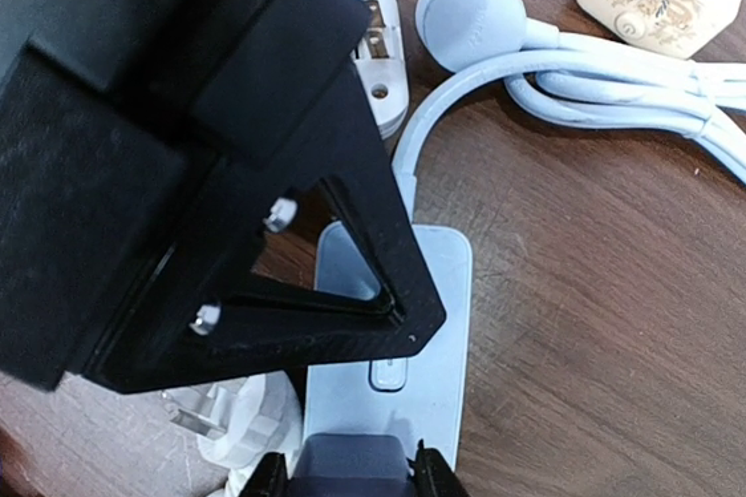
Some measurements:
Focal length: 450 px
Input: Turn the image upside down: which of the pale grey socket strip located at <441, 368> or the pale blue plug located at <467, 21> would now appear lower?
A) the pale blue plug
B) the pale grey socket strip
Output: A)
Input: Which of the pale grey socket strip located at <441, 368> or the white plug located at <374, 49> survives longer if the picture is cropped downward from its top?
A) the pale grey socket strip
B) the white plug
Output: A)
